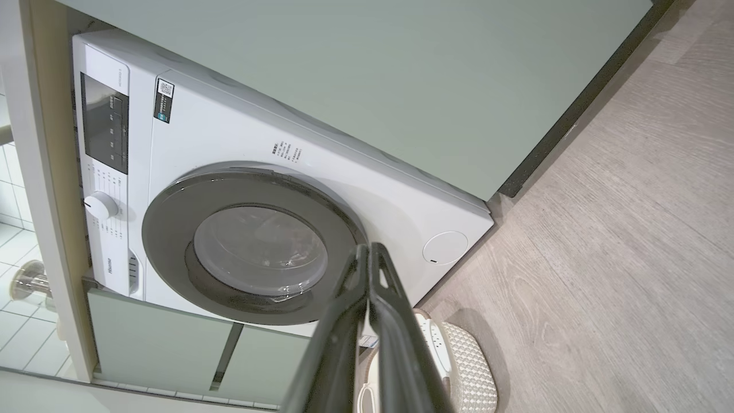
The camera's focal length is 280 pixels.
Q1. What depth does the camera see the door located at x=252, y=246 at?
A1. 68.4 centimeters

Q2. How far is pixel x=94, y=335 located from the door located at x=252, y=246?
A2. 63.4 centimeters

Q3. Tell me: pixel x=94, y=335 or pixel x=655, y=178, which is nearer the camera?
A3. pixel x=655, y=178

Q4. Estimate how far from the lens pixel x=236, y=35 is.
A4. 40.2 centimeters

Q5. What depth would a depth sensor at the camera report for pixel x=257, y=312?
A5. 73.7 centimeters

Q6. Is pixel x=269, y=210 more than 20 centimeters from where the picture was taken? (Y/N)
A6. Y

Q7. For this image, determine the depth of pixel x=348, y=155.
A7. 53.0 centimeters

